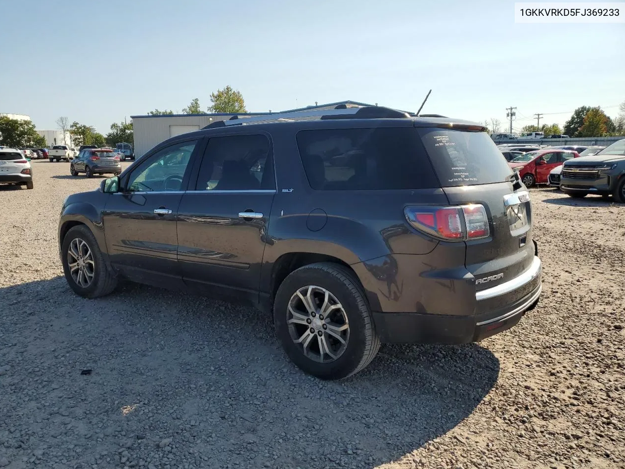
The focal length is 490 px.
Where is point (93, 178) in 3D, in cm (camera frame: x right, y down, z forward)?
(-1199, -307, 2659)

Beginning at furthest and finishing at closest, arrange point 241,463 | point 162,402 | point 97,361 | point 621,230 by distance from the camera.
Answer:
1. point 621,230
2. point 97,361
3. point 162,402
4. point 241,463

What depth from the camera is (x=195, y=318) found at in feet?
15.7

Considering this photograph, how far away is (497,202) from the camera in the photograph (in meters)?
3.26

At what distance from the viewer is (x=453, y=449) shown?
9.03 feet

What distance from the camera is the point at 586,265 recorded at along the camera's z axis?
6621 mm

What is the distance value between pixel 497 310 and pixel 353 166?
1360 millimetres

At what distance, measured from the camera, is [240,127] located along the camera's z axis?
13.7ft

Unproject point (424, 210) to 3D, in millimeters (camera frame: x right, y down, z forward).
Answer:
(703, -150, 3031)

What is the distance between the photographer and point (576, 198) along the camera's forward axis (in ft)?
49.8

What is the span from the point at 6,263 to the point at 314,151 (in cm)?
567

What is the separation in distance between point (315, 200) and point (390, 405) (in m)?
1.49

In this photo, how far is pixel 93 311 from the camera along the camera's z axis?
496 cm

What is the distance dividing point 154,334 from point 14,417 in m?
1.44

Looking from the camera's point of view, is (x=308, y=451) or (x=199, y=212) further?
(x=199, y=212)

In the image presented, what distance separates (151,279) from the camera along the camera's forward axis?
15.7ft

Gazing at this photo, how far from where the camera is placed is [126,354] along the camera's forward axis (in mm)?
3971

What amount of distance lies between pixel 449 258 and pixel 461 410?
101 cm

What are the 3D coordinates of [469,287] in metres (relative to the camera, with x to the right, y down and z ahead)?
(0.97, 0.32, 2.98)

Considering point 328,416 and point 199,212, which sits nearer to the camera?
point 328,416

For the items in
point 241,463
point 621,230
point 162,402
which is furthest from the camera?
point 621,230

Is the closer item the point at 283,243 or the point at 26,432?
the point at 26,432

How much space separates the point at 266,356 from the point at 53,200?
47.4 feet
